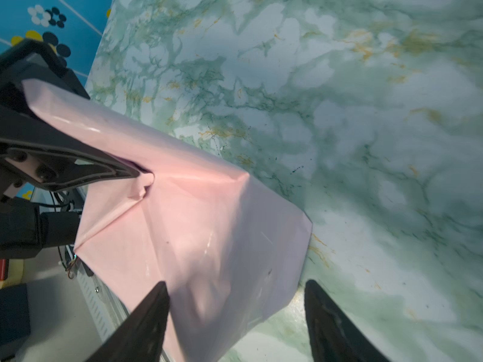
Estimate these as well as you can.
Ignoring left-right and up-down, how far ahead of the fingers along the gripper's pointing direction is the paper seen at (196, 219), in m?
0.021 m more.
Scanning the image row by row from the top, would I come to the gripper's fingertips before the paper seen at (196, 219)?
No.
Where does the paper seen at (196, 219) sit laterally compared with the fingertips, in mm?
That's 19 mm left.
